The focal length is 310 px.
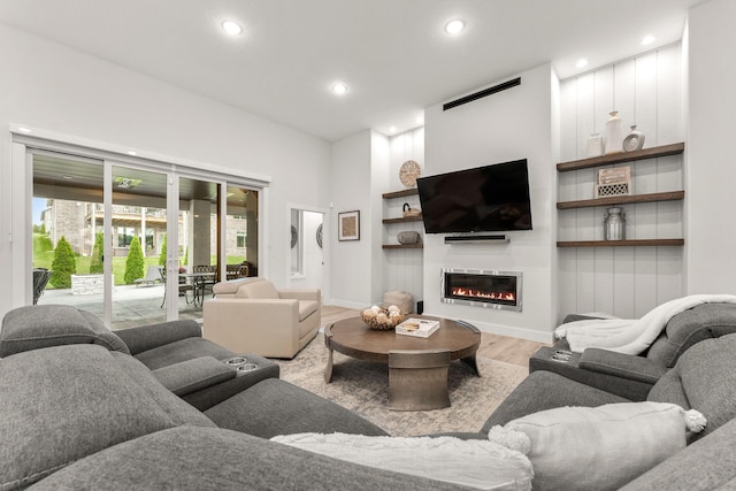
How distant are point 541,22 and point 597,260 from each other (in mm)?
2654

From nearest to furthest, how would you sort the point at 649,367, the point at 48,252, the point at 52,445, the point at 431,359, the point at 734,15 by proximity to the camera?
the point at 52,445
the point at 649,367
the point at 431,359
the point at 734,15
the point at 48,252

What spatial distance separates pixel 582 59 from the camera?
140 inches

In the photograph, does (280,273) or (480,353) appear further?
(280,273)

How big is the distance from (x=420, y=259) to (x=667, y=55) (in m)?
3.80

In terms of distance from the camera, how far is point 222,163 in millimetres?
4555

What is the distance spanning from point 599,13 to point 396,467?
404cm

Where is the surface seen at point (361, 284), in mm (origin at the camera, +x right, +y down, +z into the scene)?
(-114, 703, 5609)

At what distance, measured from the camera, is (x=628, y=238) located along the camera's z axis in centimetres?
351

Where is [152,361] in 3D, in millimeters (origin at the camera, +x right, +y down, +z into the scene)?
(-1216, 655, 1760)

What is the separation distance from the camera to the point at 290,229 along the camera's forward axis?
5.45m

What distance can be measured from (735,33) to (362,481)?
4.44 meters

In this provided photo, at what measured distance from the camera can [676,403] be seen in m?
0.98

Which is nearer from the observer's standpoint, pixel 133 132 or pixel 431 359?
pixel 431 359

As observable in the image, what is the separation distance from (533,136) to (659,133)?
124cm

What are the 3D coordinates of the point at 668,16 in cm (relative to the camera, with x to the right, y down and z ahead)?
(283, -215, 293)

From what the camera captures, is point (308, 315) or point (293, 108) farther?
point (293, 108)

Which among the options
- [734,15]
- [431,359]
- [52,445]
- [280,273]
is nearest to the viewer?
[52,445]

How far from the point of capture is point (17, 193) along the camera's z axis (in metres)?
3.07

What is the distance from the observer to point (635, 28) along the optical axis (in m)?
3.07

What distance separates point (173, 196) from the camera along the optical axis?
4.14m

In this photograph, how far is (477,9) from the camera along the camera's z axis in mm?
2854

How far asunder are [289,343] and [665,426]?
2759mm
